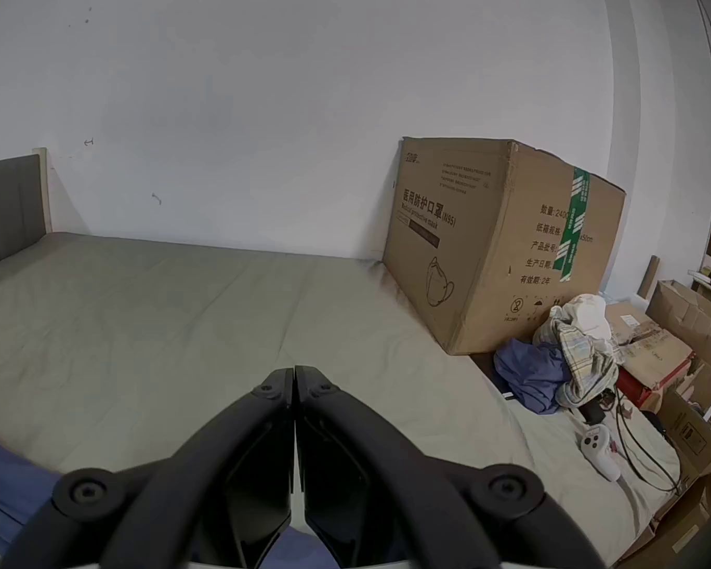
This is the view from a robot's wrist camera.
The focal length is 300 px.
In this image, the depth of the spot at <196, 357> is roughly 50.9 cm.
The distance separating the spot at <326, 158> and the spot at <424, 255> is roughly 50.4 cm.
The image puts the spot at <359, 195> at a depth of 110.0 cm.
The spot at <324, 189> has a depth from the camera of 106.0 cm.
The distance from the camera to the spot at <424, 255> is 87.2 cm.
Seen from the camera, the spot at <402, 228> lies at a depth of 103.7 cm.
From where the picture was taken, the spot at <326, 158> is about 100.9 cm away.
